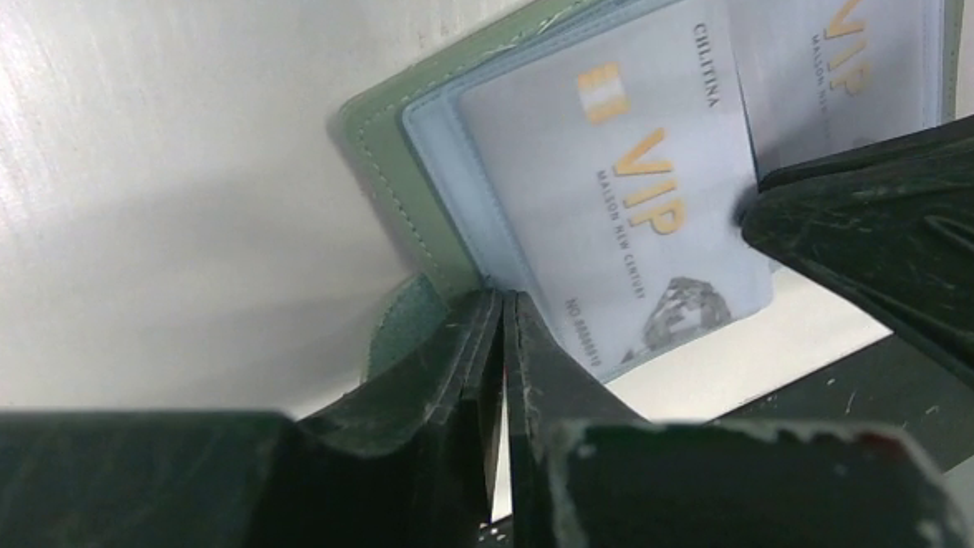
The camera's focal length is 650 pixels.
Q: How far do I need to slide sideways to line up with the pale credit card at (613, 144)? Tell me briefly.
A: Probably 24 mm right.
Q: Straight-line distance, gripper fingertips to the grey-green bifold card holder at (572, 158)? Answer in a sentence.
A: That's about 37 mm.
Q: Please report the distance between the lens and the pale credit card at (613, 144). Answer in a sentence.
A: It's roughly 136 mm from the lens.
